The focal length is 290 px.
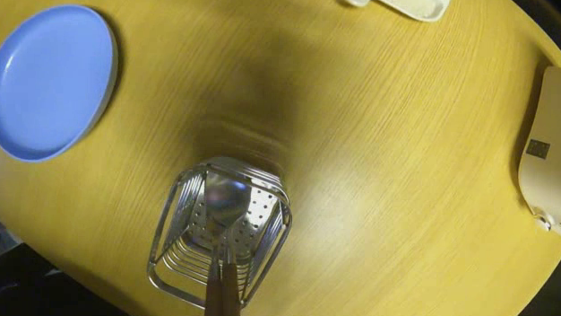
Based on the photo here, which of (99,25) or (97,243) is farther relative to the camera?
(97,243)

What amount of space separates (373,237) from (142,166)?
236 mm

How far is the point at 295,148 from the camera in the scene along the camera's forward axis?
26.0 centimetres

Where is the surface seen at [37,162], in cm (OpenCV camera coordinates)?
(-25.6, -1.1, 23.8)

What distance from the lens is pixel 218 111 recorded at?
0.844 ft

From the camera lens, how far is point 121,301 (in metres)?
0.271

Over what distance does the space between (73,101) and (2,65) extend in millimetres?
143

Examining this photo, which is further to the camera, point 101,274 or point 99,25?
point 101,274

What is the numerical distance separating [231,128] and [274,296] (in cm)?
19.3

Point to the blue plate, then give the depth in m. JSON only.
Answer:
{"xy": [51, 82], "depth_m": 0.247}

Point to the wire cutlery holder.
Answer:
[221, 233]

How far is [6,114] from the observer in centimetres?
24.5

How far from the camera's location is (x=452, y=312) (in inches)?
10.88

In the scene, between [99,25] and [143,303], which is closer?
[99,25]

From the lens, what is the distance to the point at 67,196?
0.856ft

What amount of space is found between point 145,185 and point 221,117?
0.344 feet

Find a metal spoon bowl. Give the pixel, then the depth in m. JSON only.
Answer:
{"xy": [227, 199], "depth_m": 0.250}

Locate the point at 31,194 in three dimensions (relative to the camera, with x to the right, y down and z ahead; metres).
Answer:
(-0.297, 0.034, 0.261)

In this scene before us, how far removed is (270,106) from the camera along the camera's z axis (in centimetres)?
25.8

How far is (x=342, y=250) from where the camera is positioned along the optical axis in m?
0.266
